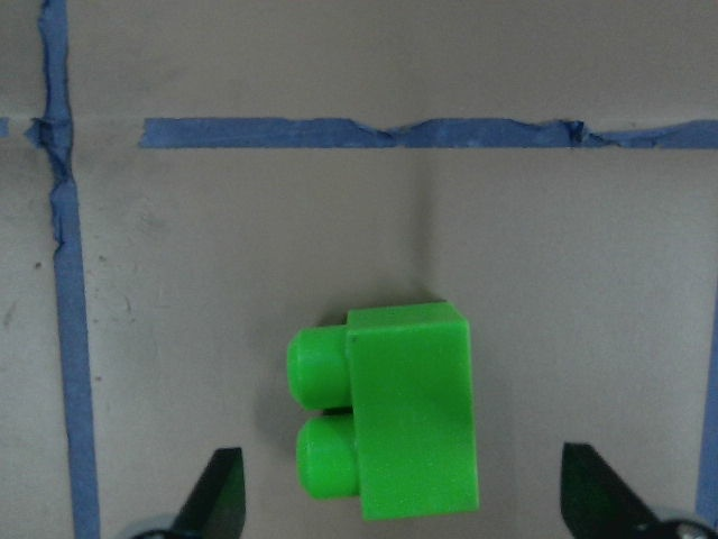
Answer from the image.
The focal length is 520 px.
(1) Let me know the depth of the surface at (305, 127).
[1] 18.3 inches [2] 11.4 inches [3] 7.1 inches [4] 4.4 inches
Solution: 3
(2) How far away does the surface at (26, 469) sit from the point where this was shot?
[1] 7.8 inches [2] 4.4 inches
Solution: 1
(3) Depth to the surface at (209, 393), please.
[1] 7.7 inches [2] 5.3 inches
Solution: 1
(4) I want to know how far the surface at (15, 47) is from the camera.
[1] 3.5 inches [2] 6.9 inches
Solution: 2
(5) Distance from the surface at (305, 127) to the surface at (642, 385)?
[1] 3.1 inches [2] 0.8 inches [3] 6.2 inches [4] 1.5 inches
Solution: 3
(6) From where this photo was taken, how far away is the surface at (698, 323)?
[1] 7.7 inches [2] 3.5 inches [3] 5.2 inches
Solution: 1
(7) Could you check if the surface at (277, 411) is closer to the camera than 17 inches?
[1] No [2] Yes
Solution: 2
(8) From the camera, how far is the surface at (642, 385)?
[1] 4.4 inches [2] 7.8 inches [3] 2.4 inches
Solution: 2
